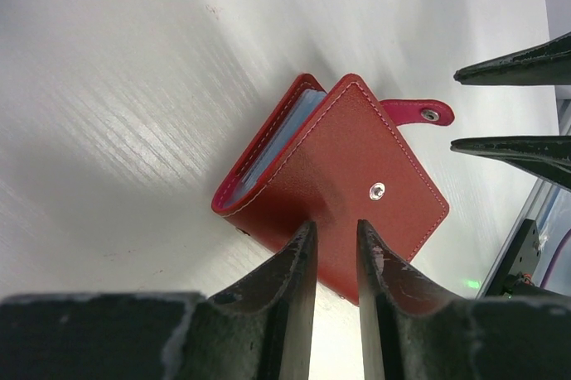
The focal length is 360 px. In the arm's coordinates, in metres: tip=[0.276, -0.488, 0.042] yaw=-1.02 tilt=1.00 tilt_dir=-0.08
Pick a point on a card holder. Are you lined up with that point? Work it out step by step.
Card holder: pixel (345, 175)
Where the gripper would land if it went straight down: (325, 224)
Error right in the picture ≈ 0.008 m
Error up in the picture ≈ 0.020 m
Picture right, in the arm's axes = (cos(yaw), sin(yaw)) = (cos(-1.02), sin(-1.02)) = (0.523, -0.852)
Picture up, in the arm's axes = (-sin(yaw), cos(yaw)) = (0.852, 0.523)
Move = error right · picture right + error up · picture up = 0.008 · (0.523, -0.852) + 0.020 · (0.852, 0.523) = (0.021, 0.004) m
Goal = tip + move = (0.276, -0.488) + (0.021, 0.004) = (0.297, -0.484) m
Length of the move = √(0.021² + 0.004²) = 0.021 m
Lined up (within 0.02 m)? 0.021 ≥ 0.02, so no
